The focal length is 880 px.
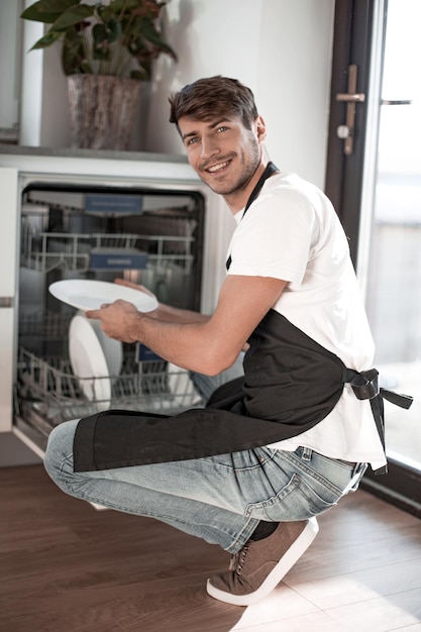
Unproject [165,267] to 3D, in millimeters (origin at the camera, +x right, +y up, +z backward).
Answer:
(-148, 159, -2852)

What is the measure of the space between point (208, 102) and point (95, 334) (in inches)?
33.7

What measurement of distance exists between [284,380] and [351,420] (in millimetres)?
163

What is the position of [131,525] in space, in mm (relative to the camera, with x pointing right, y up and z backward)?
(-208, -554, -2318)

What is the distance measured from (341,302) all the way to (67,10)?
5.00 ft

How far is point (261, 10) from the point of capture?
262 cm

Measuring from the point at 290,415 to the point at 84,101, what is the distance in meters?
1.59

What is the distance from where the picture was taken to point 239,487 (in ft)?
5.92

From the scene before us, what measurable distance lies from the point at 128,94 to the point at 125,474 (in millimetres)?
1558

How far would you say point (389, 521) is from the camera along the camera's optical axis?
2.43 m

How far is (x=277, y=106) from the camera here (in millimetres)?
2701

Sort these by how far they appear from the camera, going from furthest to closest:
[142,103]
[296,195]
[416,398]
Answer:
[142,103]
[416,398]
[296,195]

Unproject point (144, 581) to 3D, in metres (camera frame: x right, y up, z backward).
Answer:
(-0.15, -0.60, -1.99)

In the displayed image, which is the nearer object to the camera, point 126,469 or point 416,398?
point 126,469

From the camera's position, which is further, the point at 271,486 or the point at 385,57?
the point at 385,57

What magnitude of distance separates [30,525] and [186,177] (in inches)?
44.1

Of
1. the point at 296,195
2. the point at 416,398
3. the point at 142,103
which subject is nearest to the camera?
the point at 296,195

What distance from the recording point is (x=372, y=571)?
2.10 m

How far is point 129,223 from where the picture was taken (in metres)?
2.88

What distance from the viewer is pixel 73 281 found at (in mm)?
2393

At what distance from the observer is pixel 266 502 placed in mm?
1809

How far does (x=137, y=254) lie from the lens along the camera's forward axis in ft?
8.72

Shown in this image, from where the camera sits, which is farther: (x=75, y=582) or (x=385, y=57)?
(x=385, y=57)
